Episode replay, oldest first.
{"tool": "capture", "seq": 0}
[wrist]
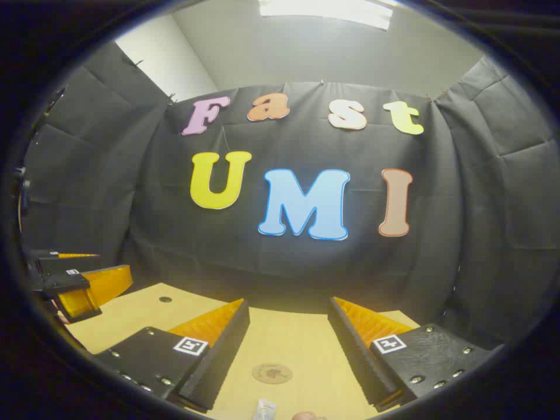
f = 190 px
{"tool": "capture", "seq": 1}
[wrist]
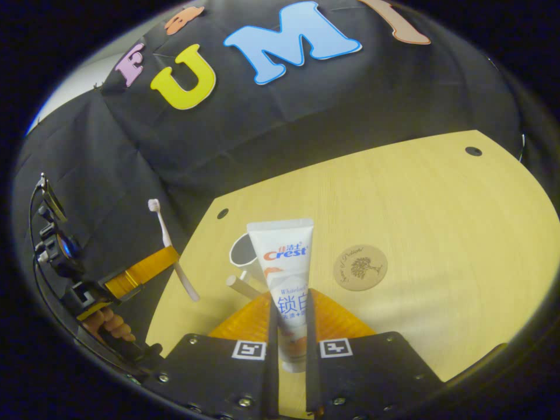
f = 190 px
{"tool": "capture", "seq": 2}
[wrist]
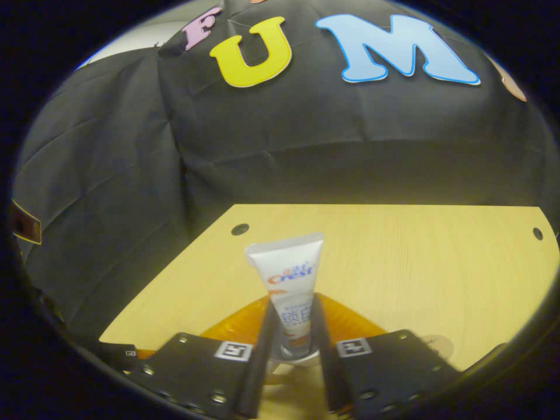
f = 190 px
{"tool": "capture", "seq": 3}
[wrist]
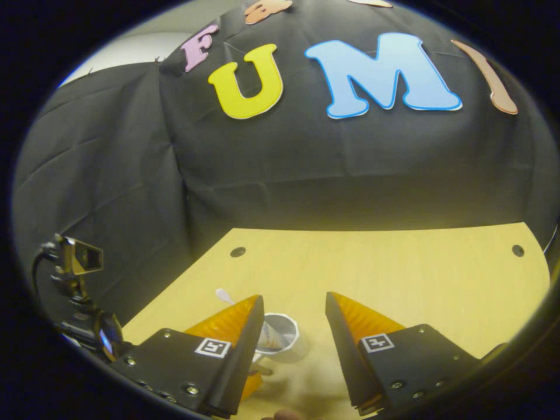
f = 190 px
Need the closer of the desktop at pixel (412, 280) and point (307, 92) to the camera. The desktop at pixel (412, 280)
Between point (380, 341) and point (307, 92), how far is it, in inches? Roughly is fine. 23 in
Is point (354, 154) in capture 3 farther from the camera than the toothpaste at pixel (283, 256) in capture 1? Yes
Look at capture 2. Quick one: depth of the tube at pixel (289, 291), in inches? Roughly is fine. 4 in
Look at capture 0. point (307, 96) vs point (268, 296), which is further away Point (307, 96)
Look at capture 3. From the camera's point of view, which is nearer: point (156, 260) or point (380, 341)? Point (380, 341)
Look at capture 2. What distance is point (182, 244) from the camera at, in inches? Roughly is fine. 34 in
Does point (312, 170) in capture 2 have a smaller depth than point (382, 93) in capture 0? Yes
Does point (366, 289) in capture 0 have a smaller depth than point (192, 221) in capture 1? Yes
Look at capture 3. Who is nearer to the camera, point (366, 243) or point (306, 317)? Point (306, 317)
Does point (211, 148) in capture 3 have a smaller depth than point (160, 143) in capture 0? Yes
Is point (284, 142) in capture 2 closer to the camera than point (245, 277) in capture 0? Yes
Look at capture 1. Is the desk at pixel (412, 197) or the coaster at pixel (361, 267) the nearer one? The coaster
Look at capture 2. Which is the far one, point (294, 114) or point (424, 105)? Point (294, 114)
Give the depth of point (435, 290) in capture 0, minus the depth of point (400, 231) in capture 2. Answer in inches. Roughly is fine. 8 in
